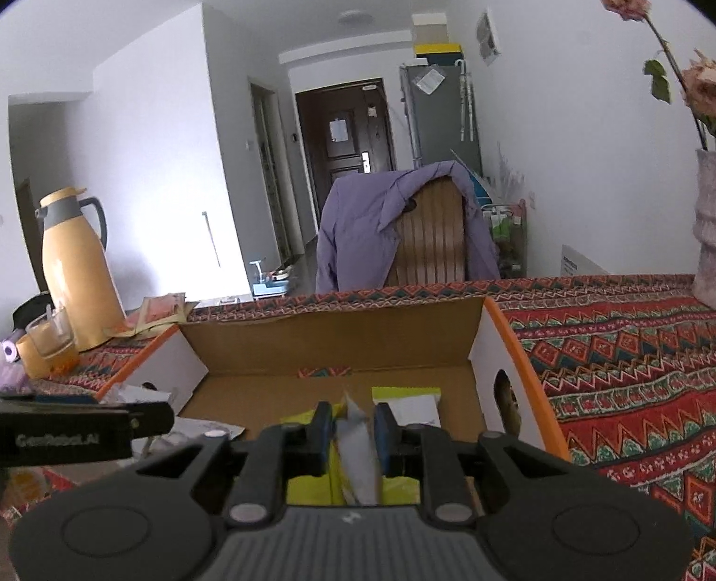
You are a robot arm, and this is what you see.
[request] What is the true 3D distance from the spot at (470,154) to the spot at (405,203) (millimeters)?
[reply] ~1977mm
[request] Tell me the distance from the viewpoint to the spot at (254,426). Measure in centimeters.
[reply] Roughly 27.5cm from the viewpoint.
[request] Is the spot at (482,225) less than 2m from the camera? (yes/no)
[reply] yes
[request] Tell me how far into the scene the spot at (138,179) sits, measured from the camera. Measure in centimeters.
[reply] The depth is 248.8cm.
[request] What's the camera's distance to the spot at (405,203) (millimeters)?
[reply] Roughly 1022mm.
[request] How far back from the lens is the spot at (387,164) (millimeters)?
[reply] Around 4363mm.
